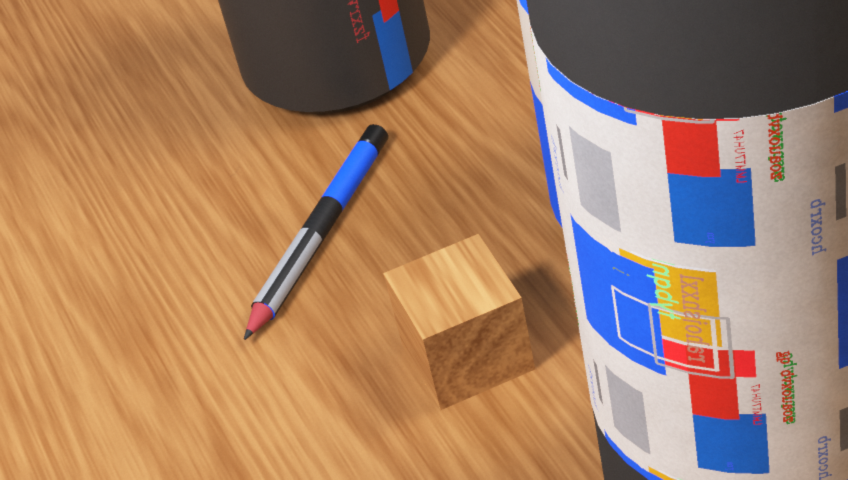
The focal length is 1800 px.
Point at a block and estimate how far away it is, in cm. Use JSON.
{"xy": [460, 321], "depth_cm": 45.8}
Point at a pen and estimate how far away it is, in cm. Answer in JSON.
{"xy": [316, 228], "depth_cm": 52.4}
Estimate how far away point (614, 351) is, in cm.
37.3
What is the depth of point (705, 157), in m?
0.318
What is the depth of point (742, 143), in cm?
31.4
